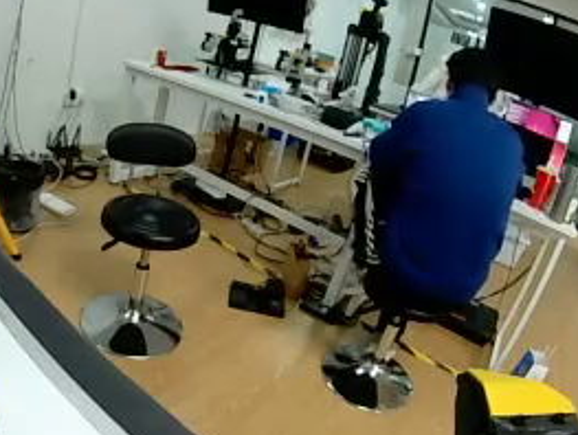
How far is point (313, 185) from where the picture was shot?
3.765 m

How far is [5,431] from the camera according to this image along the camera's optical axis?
27.9 cm

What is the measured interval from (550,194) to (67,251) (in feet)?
6.715

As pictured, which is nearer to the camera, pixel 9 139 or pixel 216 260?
pixel 216 260

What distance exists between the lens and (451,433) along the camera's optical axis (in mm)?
1495

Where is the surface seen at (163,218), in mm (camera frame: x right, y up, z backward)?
(-383, -5, -1387)

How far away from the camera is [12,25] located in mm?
2156

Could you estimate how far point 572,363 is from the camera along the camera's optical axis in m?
2.160

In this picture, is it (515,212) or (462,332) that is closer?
(515,212)

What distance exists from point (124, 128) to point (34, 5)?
1.516 meters

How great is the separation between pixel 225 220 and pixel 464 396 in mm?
2603

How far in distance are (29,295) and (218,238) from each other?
78.88 inches

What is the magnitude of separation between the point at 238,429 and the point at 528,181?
141.2 centimetres

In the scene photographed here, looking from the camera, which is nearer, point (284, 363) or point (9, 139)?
point (284, 363)

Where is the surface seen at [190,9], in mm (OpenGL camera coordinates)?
(-743, 1649, -3358)

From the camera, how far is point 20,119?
97.71 inches

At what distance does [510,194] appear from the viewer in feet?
4.179

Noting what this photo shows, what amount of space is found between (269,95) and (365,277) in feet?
3.508

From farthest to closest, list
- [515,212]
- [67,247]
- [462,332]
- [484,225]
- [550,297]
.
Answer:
1. [550,297]
2. [462,332]
3. [67,247]
4. [515,212]
5. [484,225]

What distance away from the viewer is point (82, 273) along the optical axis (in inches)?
70.48

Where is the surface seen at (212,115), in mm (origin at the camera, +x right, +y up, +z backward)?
(-673, 907, -4004)

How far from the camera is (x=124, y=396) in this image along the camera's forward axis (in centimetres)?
36.6

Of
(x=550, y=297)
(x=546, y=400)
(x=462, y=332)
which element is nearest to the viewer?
(x=546, y=400)
